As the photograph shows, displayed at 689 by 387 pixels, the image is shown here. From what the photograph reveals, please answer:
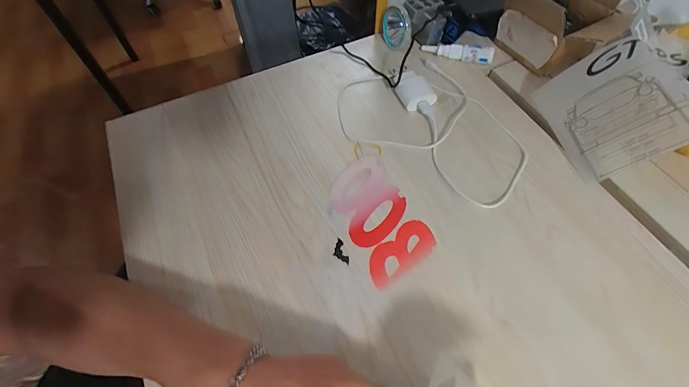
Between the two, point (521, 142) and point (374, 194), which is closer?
point (374, 194)

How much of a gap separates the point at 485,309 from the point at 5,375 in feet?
4.583

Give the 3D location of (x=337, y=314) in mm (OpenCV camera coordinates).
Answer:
(-7, 116, 337)

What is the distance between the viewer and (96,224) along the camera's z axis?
4.681 ft

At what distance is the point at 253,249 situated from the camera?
1.244 ft

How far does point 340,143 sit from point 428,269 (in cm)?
18.9

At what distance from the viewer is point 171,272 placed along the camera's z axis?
1.193 ft

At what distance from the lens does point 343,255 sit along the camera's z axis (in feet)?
1.205

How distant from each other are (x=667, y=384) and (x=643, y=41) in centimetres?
37.2

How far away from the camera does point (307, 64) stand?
1.733ft

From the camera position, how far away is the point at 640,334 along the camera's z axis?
32.5cm

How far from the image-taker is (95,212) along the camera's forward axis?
1430 millimetres

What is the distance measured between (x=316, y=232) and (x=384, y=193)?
0.091 m

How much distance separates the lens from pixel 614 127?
0.402 metres

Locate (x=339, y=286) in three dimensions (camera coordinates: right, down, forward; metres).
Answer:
(-0.005, 0.092, 0.349)

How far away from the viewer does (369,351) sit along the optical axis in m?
0.323

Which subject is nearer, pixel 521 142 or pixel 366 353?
pixel 366 353

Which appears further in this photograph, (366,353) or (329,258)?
(329,258)

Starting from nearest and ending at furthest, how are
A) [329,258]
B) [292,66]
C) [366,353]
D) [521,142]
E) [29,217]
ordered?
[366,353], [329,258], [521,142], [292,66], [29,217]

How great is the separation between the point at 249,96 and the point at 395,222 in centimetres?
26.3

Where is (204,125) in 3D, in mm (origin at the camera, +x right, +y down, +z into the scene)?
(-187, -90, 470)

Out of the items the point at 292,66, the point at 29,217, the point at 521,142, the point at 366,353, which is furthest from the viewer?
the point at 29,217

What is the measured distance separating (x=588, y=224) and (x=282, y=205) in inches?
13.35
